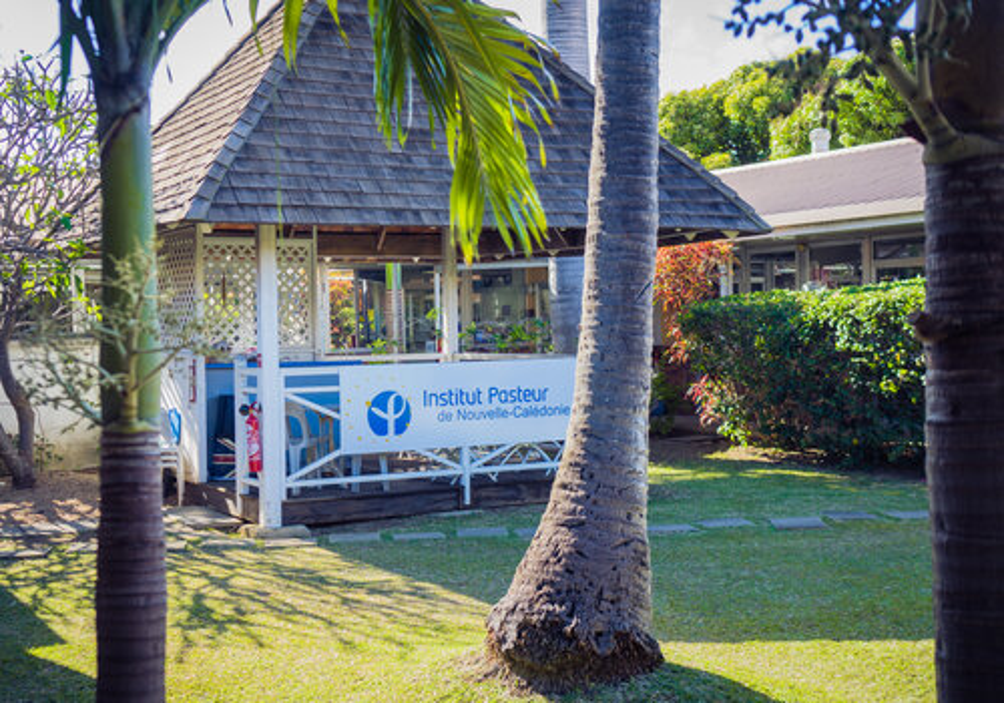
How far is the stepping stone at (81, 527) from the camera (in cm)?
1041.0
